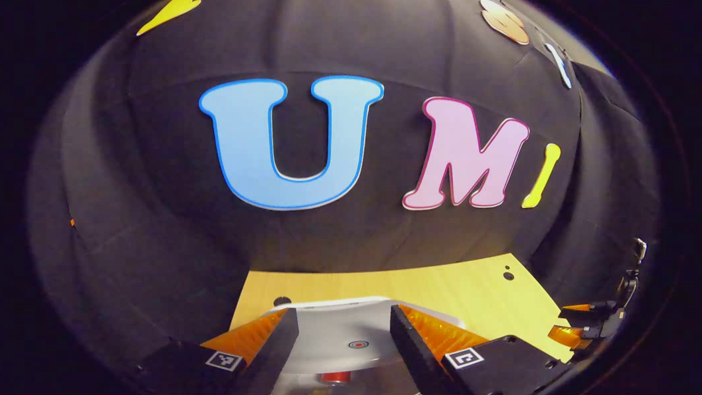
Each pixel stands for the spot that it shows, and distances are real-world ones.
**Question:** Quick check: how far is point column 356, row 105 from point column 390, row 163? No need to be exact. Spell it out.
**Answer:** Sixteen centimetres

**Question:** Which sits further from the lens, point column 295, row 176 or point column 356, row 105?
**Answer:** Point column 295, row 176

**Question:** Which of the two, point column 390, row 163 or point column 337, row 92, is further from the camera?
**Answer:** Point column 390, row 163

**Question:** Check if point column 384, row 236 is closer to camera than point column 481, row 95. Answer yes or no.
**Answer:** No

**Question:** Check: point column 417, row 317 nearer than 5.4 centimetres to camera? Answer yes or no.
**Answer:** No

